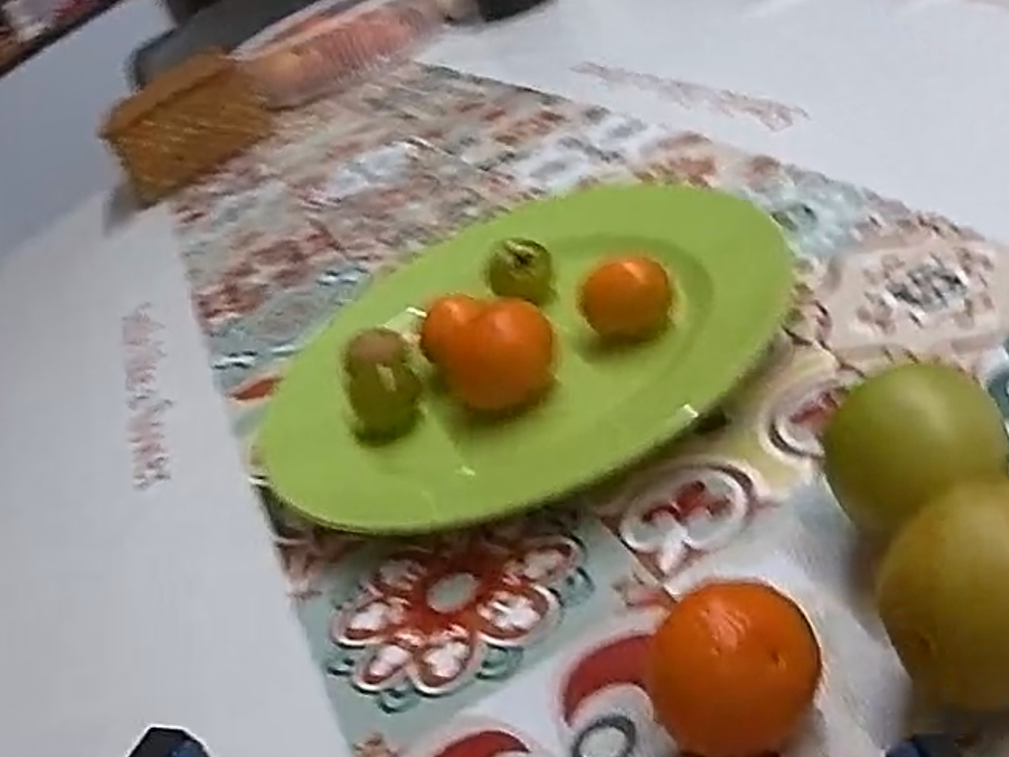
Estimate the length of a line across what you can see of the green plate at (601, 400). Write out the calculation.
Physical span ≈ 21.3 cm
Edges: (276, 494), (773, 224)
Span in pixels = sqrt((773 - 276)^2 + (494 - 224)^2) = 566 px
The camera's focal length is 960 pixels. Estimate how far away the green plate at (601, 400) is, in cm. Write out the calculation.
Depth = focal length * physical span / span in pixels = 960 * 21.3 / 566 = 36.1 cm
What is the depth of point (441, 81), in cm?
80.1
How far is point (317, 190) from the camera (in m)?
0.677
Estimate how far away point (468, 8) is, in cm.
98.3
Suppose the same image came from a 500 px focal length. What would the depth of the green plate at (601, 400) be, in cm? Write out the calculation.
Depth = focal length * physical span / span in pixels = 500 * 21.3 / 566 = 18.8 cm
